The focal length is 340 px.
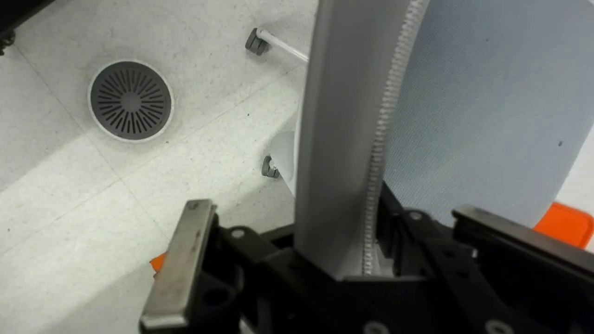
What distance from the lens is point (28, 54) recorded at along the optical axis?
0.958 m

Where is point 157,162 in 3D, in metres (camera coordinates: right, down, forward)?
(-0.435, -0.013, 1.064)

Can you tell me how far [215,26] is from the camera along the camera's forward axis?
99.1 centimetres

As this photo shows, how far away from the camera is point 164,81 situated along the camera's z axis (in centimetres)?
100.6

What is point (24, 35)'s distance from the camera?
3.105 feet

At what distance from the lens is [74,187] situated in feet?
3.465

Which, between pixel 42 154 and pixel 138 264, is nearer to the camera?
pixel 42 154

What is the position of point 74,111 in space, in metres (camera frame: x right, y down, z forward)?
(-0.655, -0.165, 1.005)

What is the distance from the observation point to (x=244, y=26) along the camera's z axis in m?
0.999

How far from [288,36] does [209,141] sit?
0.401 metres

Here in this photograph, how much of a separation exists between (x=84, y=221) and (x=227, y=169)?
0.481 metres

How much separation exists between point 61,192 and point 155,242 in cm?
32.3

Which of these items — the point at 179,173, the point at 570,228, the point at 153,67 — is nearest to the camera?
the point at 153,67

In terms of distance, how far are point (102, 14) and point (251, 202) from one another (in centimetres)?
69.3

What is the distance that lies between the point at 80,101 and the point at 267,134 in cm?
55.3

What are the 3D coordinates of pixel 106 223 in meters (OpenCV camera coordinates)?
(-0.606, 0.183, 1.092)

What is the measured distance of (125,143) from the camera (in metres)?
1.042

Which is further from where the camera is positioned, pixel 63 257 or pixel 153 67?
pixel 63 257

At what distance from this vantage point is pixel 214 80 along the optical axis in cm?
102.6

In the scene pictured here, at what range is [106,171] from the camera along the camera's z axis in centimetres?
105.5

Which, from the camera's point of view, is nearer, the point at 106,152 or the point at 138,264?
the point at 106,152

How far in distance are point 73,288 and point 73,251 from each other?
0.133 m

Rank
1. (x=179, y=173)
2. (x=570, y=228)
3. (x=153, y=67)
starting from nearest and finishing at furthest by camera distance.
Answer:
1. (x=153, y=67)
2. (x=179, y=173)
3. (x=570, y=228)
